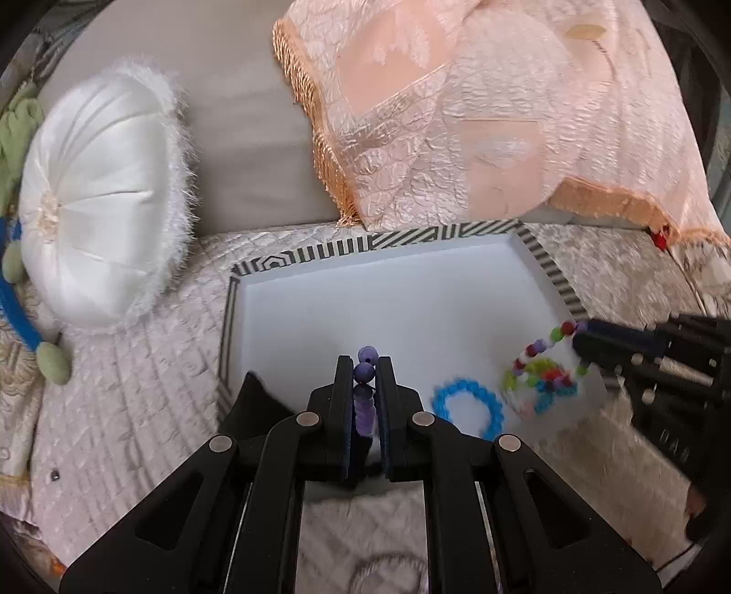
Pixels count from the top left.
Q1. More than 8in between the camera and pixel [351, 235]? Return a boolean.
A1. true

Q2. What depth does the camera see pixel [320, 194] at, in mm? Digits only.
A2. 356

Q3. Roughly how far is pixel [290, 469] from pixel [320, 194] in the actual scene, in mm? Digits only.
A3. 352

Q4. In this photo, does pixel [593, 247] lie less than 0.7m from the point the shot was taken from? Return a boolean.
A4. true

